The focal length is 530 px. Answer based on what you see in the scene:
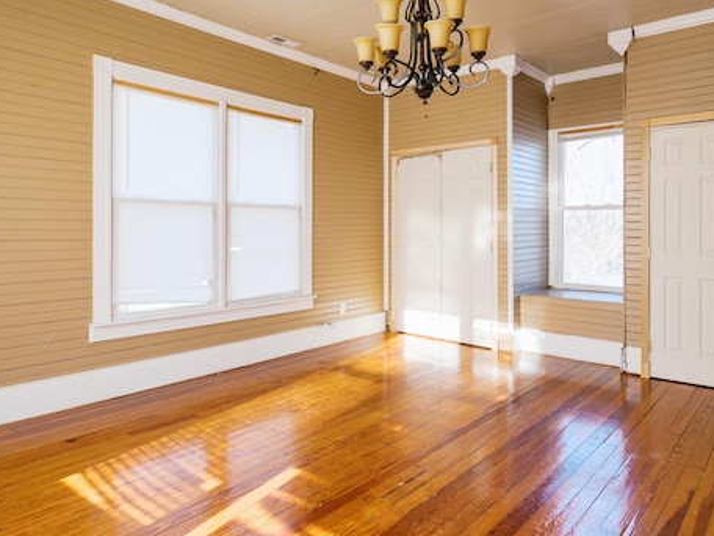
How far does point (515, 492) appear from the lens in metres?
2.67

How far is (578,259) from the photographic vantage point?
5.99 metres

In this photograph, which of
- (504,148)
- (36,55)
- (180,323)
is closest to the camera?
(36,55)

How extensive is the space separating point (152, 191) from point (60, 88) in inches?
37.4

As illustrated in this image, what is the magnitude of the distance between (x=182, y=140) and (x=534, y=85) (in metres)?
3.87

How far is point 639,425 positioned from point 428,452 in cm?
155

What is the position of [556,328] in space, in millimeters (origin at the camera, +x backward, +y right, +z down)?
(-5366, 2089, 629)

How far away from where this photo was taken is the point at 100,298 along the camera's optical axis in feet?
13.9

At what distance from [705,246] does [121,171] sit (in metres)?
4.84

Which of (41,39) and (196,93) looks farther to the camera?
(196,93)

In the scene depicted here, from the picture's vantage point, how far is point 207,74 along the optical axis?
485 cm

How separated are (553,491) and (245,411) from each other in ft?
7.41

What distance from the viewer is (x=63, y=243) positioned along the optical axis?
4.07 m

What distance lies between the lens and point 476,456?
10.2ft

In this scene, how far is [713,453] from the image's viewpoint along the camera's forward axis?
9.93 ft

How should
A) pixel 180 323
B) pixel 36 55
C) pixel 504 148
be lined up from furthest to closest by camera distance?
pixel 504 148 → pixel 180 323 → pixel 36 55

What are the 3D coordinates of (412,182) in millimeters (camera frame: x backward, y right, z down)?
(-6418, 691, -1046)

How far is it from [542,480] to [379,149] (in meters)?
4.69

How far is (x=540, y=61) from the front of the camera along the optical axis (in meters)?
5.60

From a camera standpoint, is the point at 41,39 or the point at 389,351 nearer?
the point at 41,39

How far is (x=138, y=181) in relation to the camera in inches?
174

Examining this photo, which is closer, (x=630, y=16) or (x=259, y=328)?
(x=630, y=16)

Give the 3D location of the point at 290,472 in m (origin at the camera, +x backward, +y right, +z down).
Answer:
(-3.00, -0.36, 1.13)
